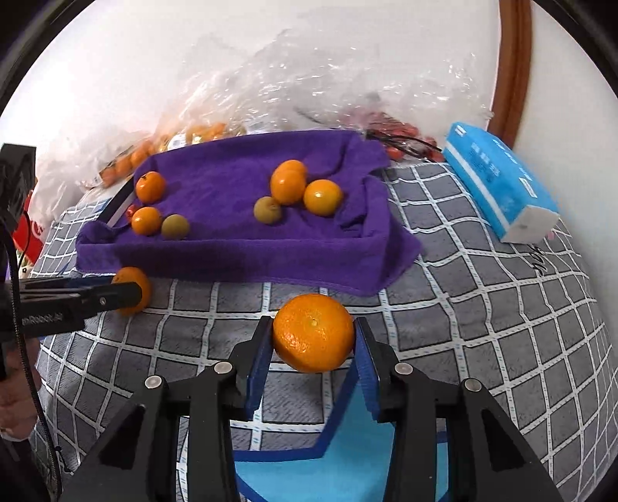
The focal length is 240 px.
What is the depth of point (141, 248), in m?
0.16
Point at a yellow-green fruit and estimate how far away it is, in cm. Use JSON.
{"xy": [174, 229], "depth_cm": 19.4}
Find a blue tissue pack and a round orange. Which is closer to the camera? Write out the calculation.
Blue tissue pack: at (513, 201), depth ≈ 15.4 cm
Round orange: at (312, 328), depth ≈ 10.2 cm
Compare the depths: 10.2 < 15.4
Answer: round orange
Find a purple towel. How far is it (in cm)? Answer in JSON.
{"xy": [355, 251], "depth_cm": 14.9}
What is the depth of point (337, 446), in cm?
10.1
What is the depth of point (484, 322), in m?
0.13
